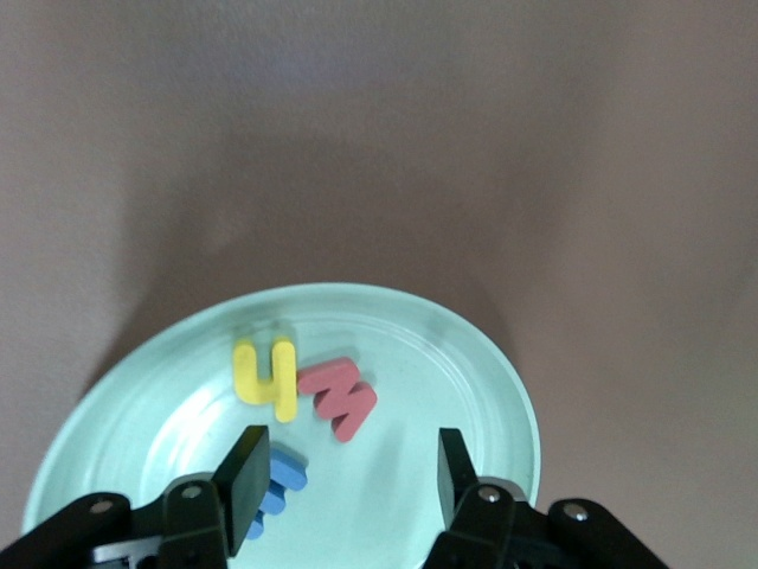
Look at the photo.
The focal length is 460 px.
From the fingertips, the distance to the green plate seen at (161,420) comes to 8 cm.
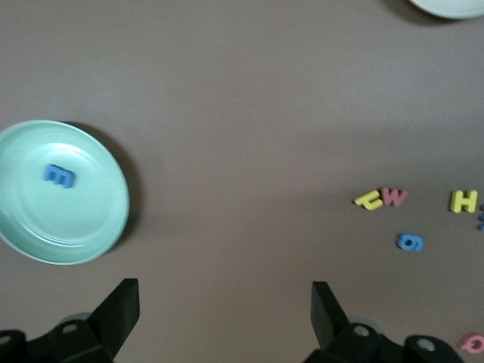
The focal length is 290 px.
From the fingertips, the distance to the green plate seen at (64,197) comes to 35 cm.
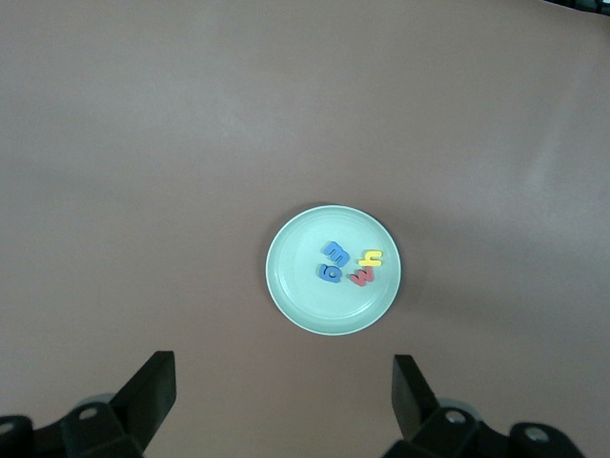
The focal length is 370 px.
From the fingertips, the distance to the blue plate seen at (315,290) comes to 41 cm.
